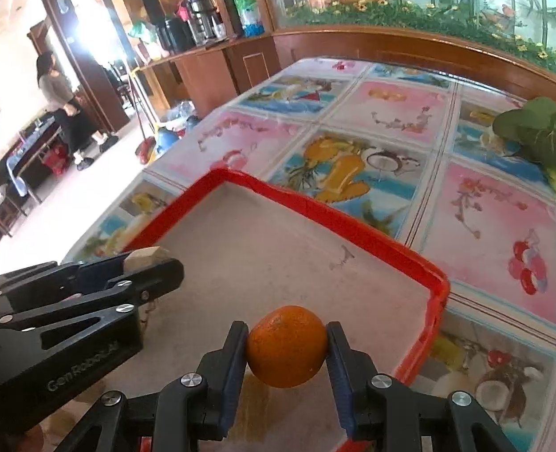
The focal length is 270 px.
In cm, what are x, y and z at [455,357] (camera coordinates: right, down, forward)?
(9.9, 7.0, 11.5)

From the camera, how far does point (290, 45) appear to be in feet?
3.525

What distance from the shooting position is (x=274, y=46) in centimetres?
111.7

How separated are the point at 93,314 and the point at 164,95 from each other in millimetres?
2078

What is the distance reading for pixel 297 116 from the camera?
1.038 ft

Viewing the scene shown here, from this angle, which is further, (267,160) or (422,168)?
(267,160)

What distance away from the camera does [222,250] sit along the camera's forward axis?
0.198 m

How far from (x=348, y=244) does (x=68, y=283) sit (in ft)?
0.584

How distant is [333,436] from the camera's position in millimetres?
103

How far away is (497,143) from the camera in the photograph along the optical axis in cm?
22.4

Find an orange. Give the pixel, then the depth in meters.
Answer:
(286,346), 0.090 meters

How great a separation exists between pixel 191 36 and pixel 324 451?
5.783ft

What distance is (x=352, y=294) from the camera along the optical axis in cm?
15.5

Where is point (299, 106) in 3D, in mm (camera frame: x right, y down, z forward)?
(27, -157, 332)

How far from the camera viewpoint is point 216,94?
1.365 m

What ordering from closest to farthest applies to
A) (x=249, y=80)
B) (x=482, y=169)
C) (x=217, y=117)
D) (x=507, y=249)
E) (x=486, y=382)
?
1. (x=486, y=382)
2. (x=507, y=249)
3. (x=482, y=169)
4. (x=217, y=117)
5. (x=249, y=80)

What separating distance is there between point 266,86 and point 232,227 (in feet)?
0.958

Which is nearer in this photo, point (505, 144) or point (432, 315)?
point (432, 315)
